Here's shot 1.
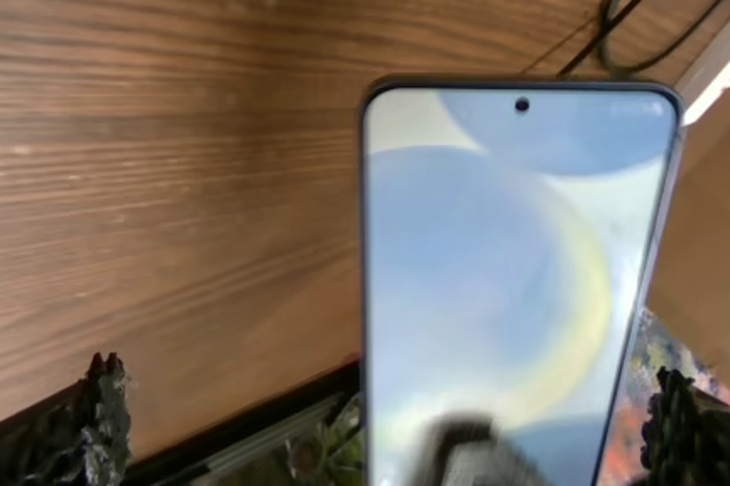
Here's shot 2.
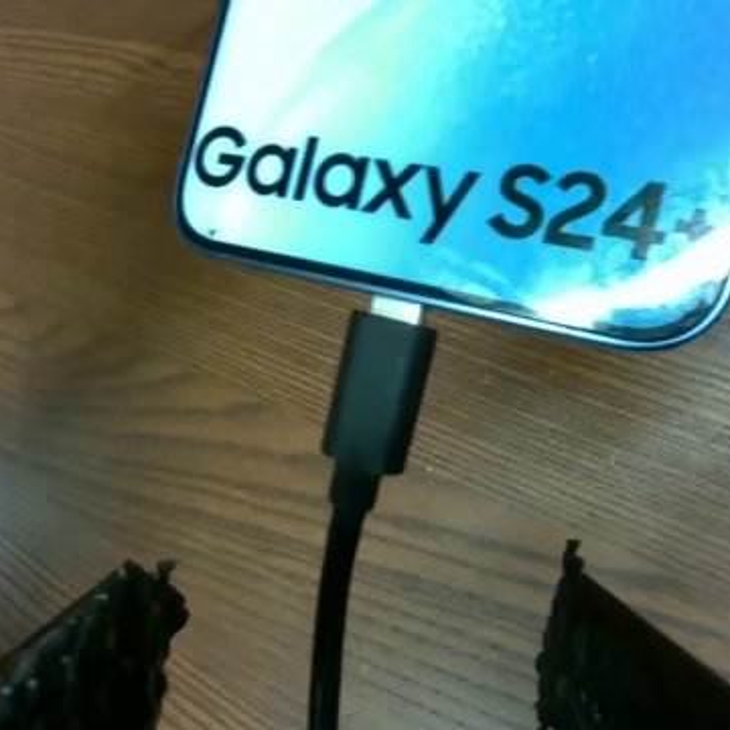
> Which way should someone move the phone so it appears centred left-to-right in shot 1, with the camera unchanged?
Left.
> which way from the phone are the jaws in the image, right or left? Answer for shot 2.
Left.
